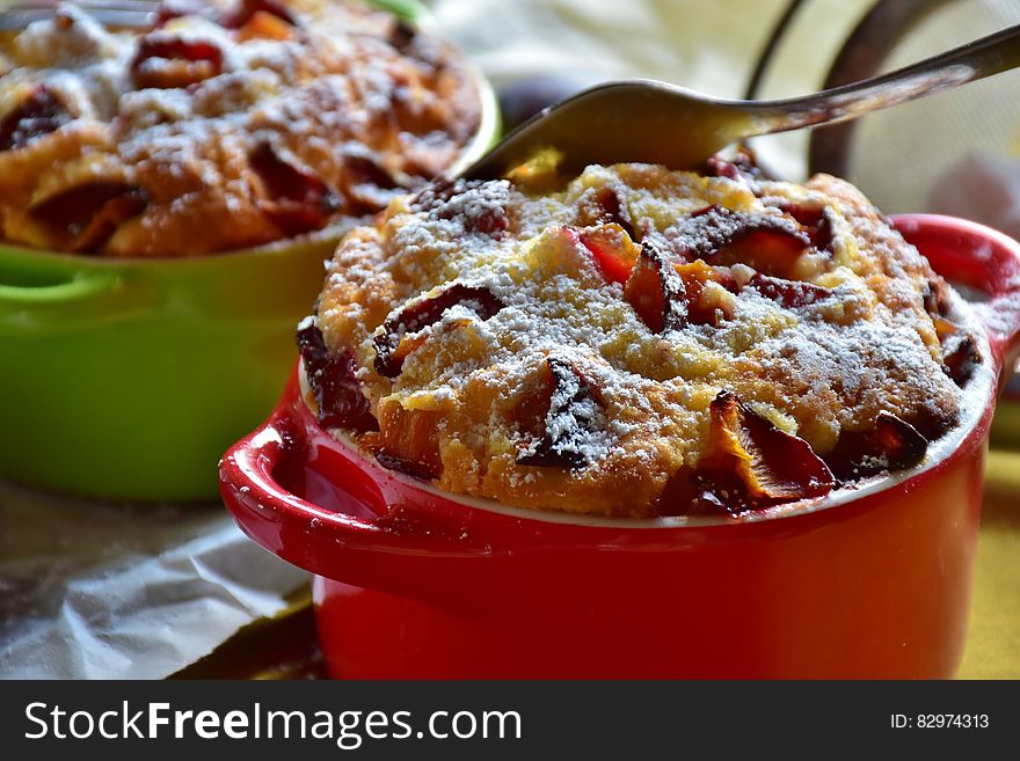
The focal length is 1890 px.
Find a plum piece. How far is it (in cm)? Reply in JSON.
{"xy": [756, 461], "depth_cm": 26.0}
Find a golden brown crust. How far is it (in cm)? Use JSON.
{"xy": [632, 350], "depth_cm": 27.4}
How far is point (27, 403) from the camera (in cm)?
35.8
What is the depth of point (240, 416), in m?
0.361
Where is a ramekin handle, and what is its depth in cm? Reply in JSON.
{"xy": [333, 524], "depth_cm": 26.4}
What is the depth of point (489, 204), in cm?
29.9
